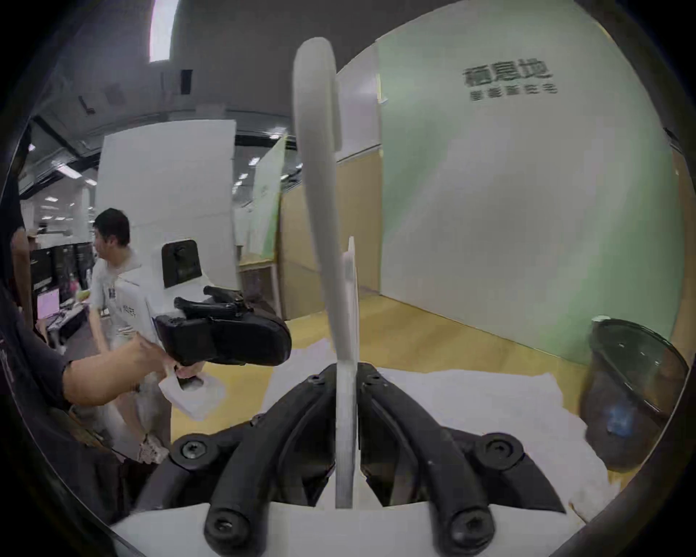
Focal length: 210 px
(1) Which is farther out, pixel (252, 160) or pixel (455, 274)?
Solution: pixel (252, 160)
(2) How do pixel (195, 293) and pixel (285, 127) compare, which is closer to the camera?
Solution: pixel (195, 293)
(3) quick check: pixel (301, 217) or pixel (413, 169) closer to cam?
Solution: pixel (413, 169)
(4) What is the distance between pixel (294, 325) and pixel (195, 293), measured point to point?
Solution: about 50.2 centimeters
